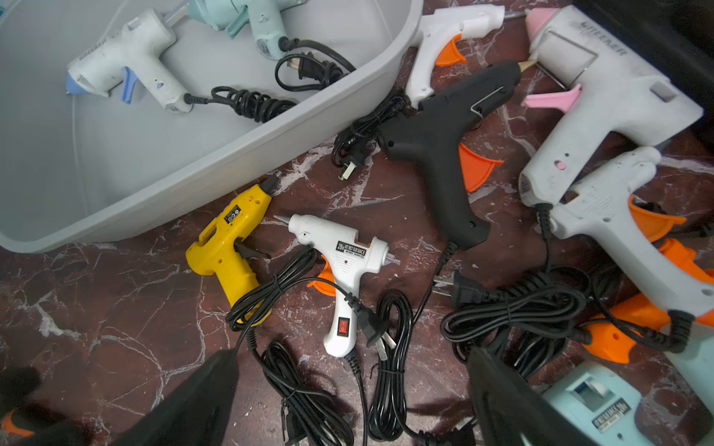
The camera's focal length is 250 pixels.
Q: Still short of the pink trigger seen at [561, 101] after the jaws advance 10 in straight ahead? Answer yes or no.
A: No
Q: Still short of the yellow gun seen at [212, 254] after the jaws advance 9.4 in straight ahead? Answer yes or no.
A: No
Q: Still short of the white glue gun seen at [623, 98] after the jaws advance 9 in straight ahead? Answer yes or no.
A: No
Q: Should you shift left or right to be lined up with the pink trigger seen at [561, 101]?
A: Right for the pink trigger seen at [561, 101].
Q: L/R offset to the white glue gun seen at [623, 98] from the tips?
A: For the white glue gun seen at [623, 98]: 0.228 m right.
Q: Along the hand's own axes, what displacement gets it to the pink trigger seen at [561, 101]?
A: In the end effector's own frame, reaching the pink trigger seen at [561, 101] takes a move of 0.194 m right, 0.076 m up and 0.193 m forward.
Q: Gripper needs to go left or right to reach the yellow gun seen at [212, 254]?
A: For the yellow gun seen at [212, 254], it's left.
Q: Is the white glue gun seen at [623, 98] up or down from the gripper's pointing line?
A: In gripper coordinates, pointing straight at the white glue gun seen at [623, 98] requires the gripper to move up.
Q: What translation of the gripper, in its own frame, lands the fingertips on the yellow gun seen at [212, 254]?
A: In the end effector's own frame, reaching the yellow gun seen at [212, 254] takes a move of 0.147 m left, 0.060 m down and 0.157 m forward.
